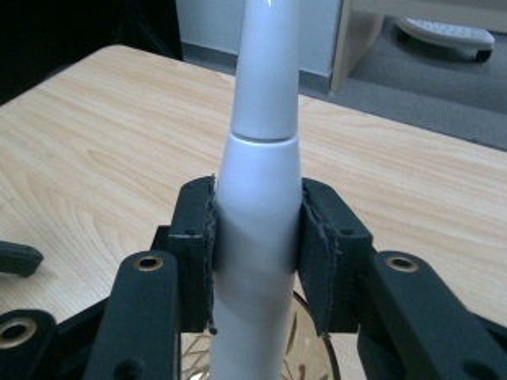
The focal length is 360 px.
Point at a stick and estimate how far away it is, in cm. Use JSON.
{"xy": [261, 152], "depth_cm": 7.8}
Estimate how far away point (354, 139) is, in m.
0.327
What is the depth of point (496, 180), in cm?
28.1
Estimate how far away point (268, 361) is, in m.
0.102
